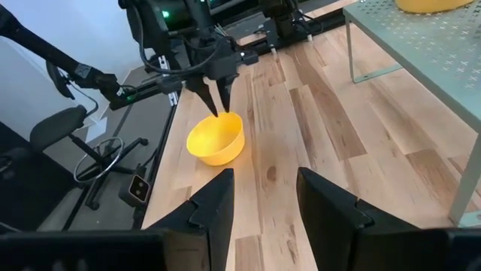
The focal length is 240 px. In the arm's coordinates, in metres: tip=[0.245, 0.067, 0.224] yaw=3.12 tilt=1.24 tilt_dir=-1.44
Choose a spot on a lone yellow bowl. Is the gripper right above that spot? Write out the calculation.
Lone yellow bowl: pixel (216, 139)
Going straight down, the gripper lands: below the image
Offset right in the image ≈ -0.170 m
Offset up in the image ≈ 0.312 m
Image right, in the arm's axes = (cos(yaw), sin(yaw)) = (cos(3.12), sin(3.12)) = (-1.000, 0.022)
Image up, in the arm's axes = (-sin(yaw), cos(yaw)) = (-0.022, -1.000)
Move = offset right * image right + offset up * image up = -0.170 * (-1.000, 0.022) + 0.312 * (-0.022, -1.000) = (0.163, -0.316) m
Target = tip + move = (0.245, 0.067) + (0.163, -0.316) = (0.408, -0.249) m
Length of the move = sqrt(0.163^2 + (-0.316)^2) = 0.356 m
Lined up (within 0.02 m)? 0.356 >= 0.02, so no
